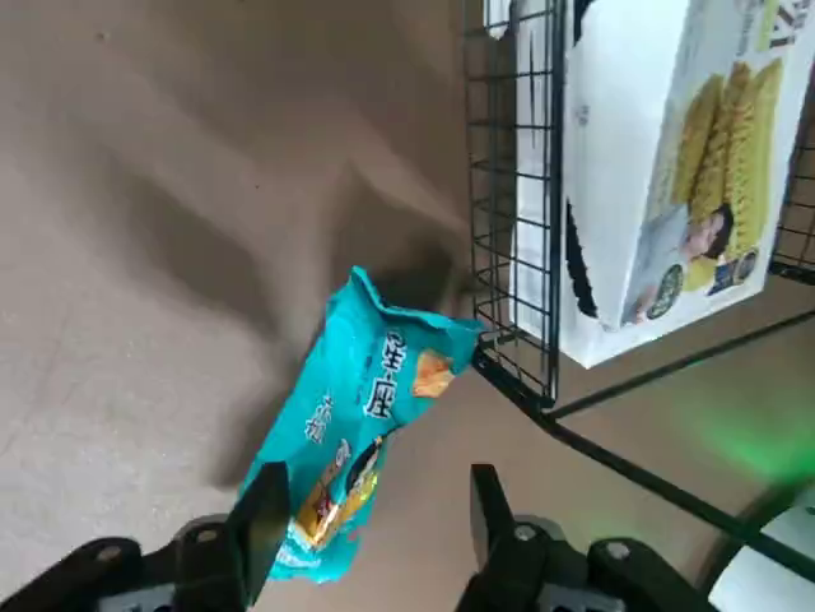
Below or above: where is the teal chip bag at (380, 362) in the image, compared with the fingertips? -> above
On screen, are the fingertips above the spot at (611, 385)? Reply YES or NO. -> NO
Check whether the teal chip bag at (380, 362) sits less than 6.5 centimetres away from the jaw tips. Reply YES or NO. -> YES
